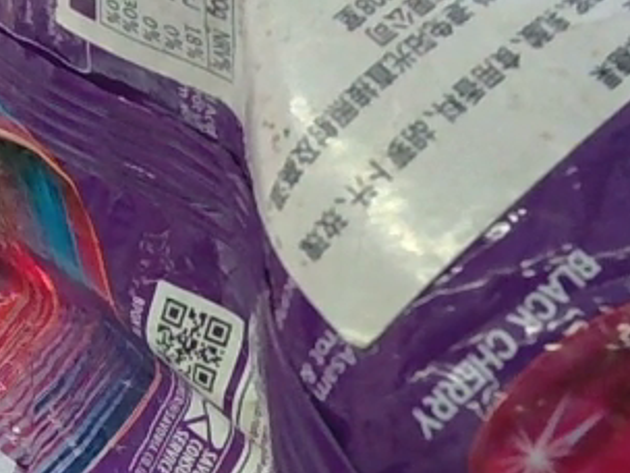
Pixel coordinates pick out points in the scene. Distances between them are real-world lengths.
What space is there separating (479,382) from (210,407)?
5.2 centimetres

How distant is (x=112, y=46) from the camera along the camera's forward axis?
0.274ft

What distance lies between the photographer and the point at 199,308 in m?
0.089

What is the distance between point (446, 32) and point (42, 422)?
0.260ft

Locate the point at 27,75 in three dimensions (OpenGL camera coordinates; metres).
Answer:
(-0.034, 0.019, -0.094)

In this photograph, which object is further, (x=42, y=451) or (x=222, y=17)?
(x=42, y=451)

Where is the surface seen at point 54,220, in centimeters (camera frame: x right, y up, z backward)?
(-3.2, 0.2, -9.8)

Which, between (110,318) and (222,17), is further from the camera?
(110,318)

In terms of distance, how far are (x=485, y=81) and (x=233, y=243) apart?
0.114 feet

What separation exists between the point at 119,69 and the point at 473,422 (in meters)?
0.054

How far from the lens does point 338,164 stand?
0.194ft

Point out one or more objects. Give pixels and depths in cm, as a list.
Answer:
- crumpled purple packet [481,204]: 5.5 cm

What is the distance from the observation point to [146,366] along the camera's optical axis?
10.1 cm

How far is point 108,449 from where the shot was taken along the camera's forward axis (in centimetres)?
10.6

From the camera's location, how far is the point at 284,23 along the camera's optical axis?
65 millimetres

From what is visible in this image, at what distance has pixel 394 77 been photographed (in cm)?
6.1

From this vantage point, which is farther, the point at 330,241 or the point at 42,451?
the point at 42,451

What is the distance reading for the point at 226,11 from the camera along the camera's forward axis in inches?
2.86
